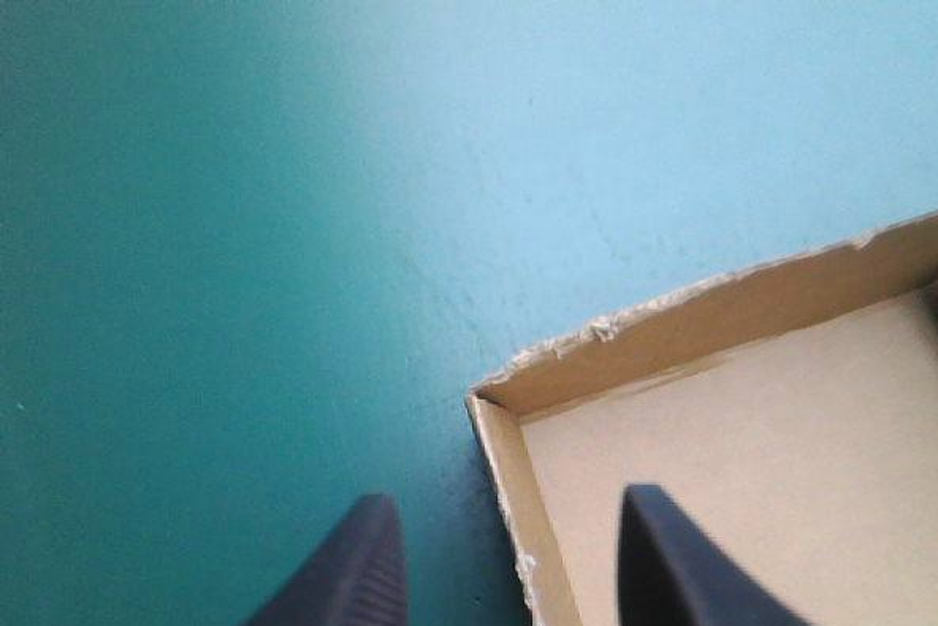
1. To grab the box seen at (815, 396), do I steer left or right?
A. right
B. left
A.
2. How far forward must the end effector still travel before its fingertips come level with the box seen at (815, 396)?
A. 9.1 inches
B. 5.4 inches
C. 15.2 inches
A.
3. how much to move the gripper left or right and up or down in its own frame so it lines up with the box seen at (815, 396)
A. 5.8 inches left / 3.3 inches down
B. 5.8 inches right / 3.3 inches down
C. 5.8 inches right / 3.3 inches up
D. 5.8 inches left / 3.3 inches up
B.
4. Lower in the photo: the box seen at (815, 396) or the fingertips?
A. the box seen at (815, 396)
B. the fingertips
B.
